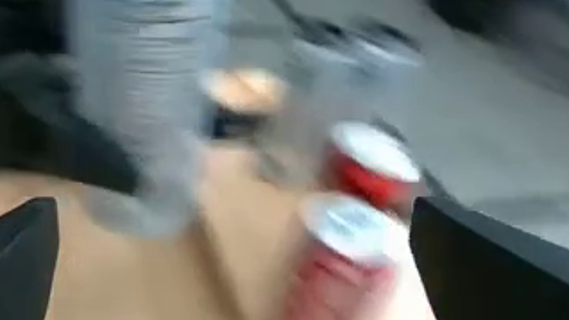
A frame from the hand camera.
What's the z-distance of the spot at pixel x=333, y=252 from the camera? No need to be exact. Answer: ~36 cm
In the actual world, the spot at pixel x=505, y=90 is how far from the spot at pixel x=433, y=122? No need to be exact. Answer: ~63 cm
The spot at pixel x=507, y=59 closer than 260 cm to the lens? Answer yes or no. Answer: no
